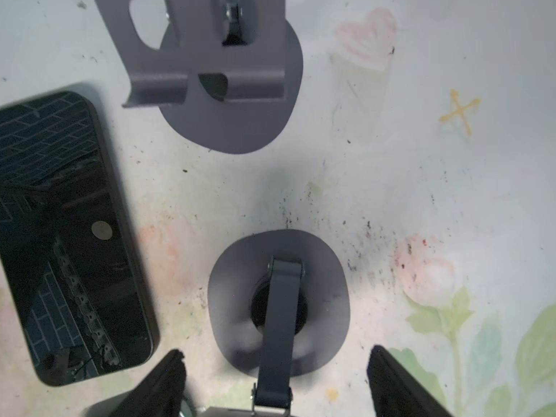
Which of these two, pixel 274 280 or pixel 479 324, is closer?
pixel 274 280

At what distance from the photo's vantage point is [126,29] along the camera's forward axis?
82 millimetres

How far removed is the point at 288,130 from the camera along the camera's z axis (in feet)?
0.48

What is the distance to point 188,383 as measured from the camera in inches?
5.57

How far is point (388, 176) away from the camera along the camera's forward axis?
0.15 meters

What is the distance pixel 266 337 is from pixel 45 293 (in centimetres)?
12.9

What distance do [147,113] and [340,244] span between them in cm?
13.4

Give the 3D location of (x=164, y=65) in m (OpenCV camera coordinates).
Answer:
(-0.042, -0.048, 0.090)

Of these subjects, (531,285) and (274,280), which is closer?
(274,280)

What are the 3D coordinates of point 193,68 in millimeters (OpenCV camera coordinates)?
(-31, -48, 91)

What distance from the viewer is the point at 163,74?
0.09 meters

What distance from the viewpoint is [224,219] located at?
0.470ft

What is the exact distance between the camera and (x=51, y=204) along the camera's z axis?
0.13 metres

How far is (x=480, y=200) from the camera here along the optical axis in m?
0.15

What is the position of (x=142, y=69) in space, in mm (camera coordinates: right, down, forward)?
(-50, -47, 90)

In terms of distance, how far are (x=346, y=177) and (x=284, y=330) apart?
0.09m

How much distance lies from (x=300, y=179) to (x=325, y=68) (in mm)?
62

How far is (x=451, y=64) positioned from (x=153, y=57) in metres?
0.16

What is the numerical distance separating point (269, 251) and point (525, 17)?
0.20 m

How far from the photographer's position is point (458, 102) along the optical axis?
0.487 ft
